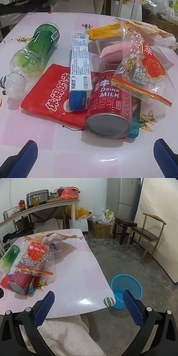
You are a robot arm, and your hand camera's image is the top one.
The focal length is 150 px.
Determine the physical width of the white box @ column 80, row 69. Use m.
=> 0.033 m
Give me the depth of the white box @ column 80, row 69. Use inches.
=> 9.4 in
